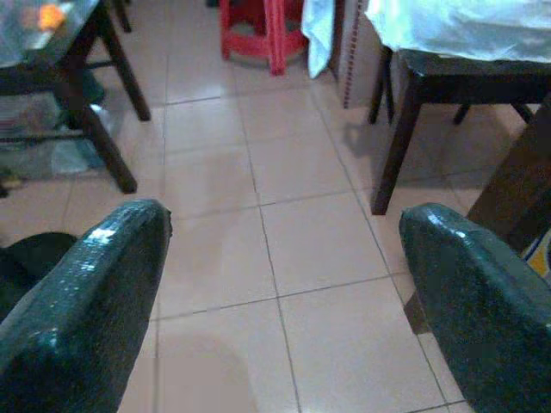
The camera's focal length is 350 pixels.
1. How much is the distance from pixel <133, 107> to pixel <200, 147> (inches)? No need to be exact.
14 inches
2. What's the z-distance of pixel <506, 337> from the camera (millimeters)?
62 millimeters
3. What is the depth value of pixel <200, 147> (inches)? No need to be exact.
44 inches
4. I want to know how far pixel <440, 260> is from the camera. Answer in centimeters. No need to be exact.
8 centimeters
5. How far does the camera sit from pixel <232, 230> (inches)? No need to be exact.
36 inches
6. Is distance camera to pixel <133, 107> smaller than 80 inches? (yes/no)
Yes
